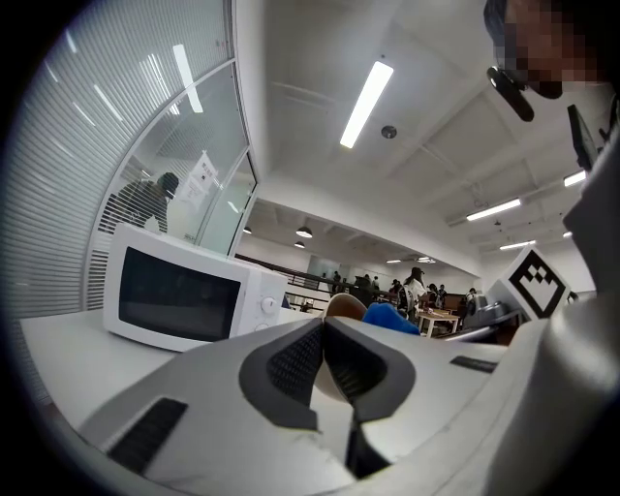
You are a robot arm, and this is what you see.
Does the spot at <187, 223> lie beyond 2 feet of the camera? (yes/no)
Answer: Yes.
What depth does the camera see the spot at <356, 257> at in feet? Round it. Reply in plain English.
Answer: The range from the camera to the spot at <356, 257> is 15 feet.
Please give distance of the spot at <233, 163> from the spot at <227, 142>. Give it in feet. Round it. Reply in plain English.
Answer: distance from the spot at <233, 163> to the spot at <227, 142> is roughly 1 foot
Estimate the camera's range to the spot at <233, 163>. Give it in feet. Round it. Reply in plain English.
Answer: Seen from the camera, the spot at <233, 163> lies at a depth of 5 feet.
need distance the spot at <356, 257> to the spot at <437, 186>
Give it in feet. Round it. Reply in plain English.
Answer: The direct distance between the spot at <356, 257> and the spot at <437, 186> works out to 9 feet.
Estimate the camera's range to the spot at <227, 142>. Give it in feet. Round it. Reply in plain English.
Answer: The photo places the spot at <227, 142> at a depth of 4 feet.
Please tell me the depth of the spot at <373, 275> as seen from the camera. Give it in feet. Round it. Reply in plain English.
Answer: From the look of it, the spot at <373, 275> is 14 feet from the camera.
